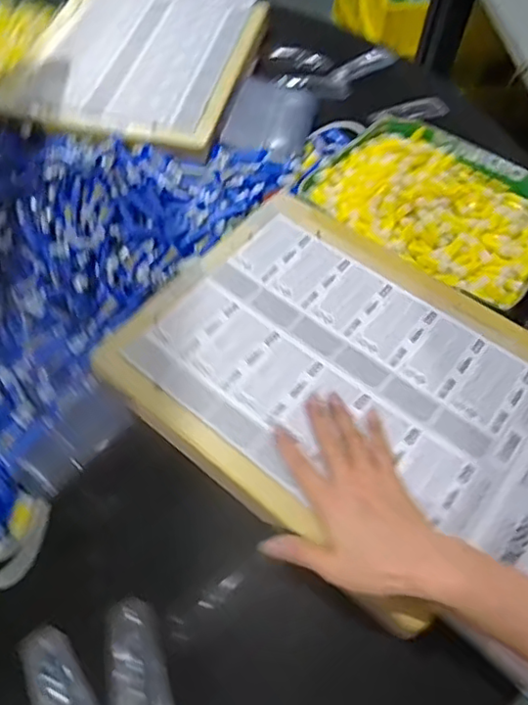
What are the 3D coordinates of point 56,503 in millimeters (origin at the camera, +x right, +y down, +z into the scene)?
(-174, 126, 507)

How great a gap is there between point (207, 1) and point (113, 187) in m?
0.463

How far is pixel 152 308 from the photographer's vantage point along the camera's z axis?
1.886ft

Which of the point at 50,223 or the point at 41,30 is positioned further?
the point at 41,30

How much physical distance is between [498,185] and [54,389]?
565mm

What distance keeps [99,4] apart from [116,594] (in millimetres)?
848

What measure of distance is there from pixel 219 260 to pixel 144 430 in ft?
0.624

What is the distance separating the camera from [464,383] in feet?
1.842

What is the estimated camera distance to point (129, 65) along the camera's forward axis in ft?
2.678

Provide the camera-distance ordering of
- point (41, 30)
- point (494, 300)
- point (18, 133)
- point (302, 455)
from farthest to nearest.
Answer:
point (41, 30), point (18, 133), point (494, 300), point (302, 455)

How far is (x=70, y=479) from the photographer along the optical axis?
0.514m

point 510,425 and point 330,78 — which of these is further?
point 330,78

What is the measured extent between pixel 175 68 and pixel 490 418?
0.606 m

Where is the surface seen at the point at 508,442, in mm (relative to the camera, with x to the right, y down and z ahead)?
(203, 73, 531)

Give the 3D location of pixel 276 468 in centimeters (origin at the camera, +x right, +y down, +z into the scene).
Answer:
(0.9, 9.2, 50.0)

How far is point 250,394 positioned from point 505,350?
9.58 inches

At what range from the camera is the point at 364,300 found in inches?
23.84

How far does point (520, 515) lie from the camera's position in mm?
501

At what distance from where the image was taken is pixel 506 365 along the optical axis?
0.579 m

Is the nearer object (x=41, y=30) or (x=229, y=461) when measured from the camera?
(x=229, y=461)

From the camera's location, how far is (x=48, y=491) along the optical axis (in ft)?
1.662

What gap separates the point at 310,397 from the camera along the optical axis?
0.532 m

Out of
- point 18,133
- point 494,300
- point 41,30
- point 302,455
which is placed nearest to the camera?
point 302,455
